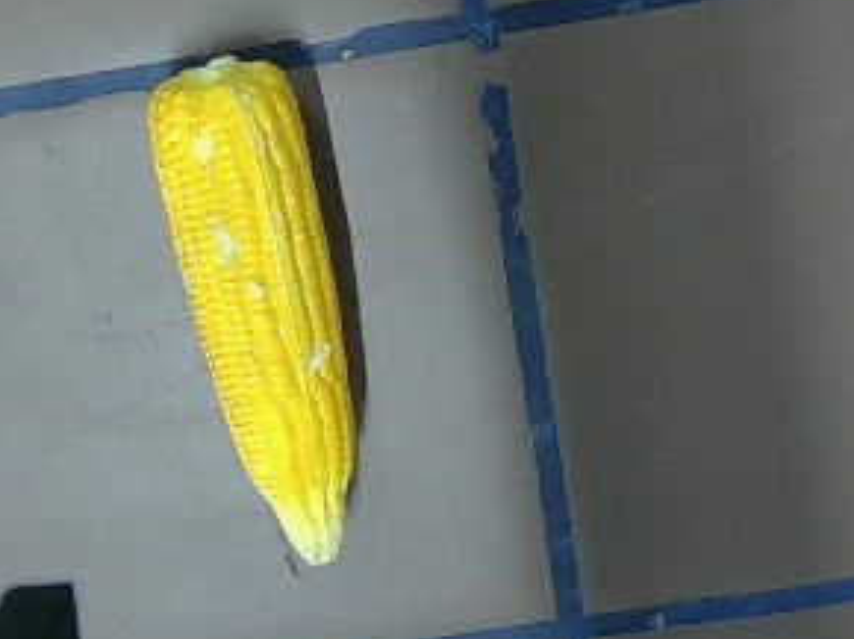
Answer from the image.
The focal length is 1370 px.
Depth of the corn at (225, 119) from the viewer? Along the camera's viewing axis, the corn at (225, 119) is 443 millimeters out.
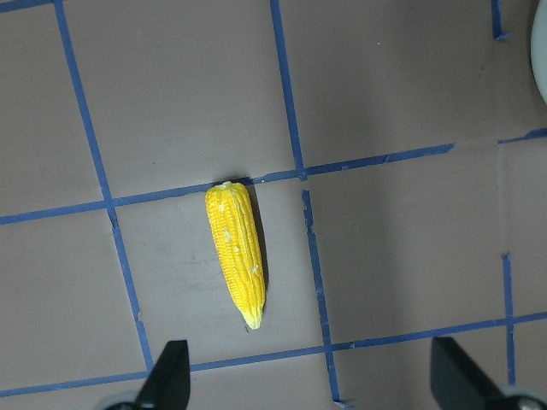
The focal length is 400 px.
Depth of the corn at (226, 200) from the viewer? Along the camera's viewing axis, the corn at (226, 200) is 444 millimeters out.
